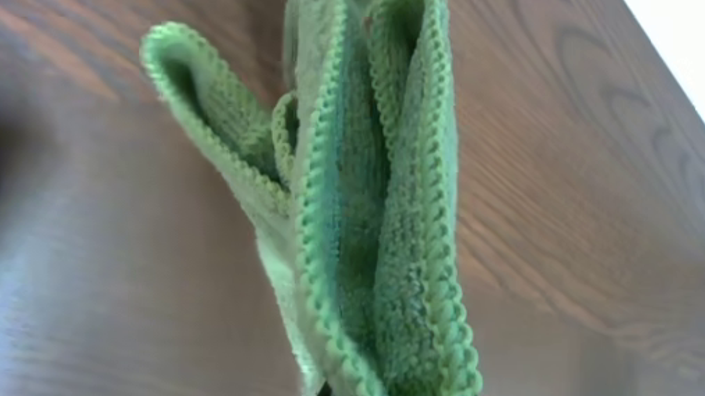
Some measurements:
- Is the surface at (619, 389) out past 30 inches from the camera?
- no
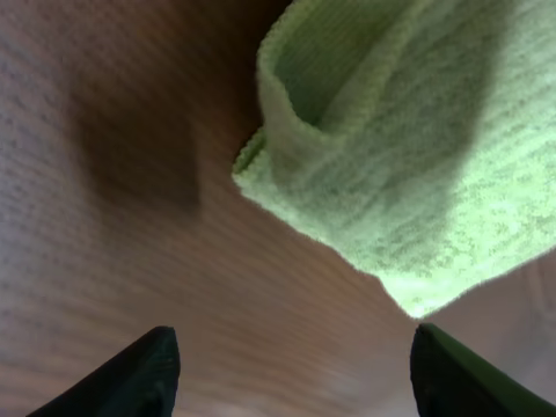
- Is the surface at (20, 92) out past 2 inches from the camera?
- yes
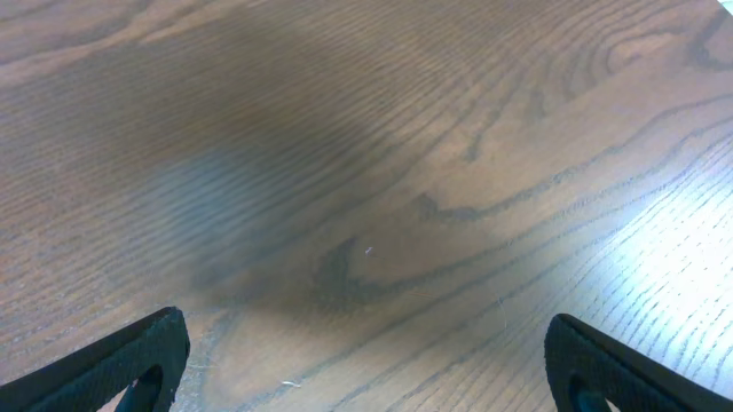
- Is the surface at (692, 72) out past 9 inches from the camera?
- yes
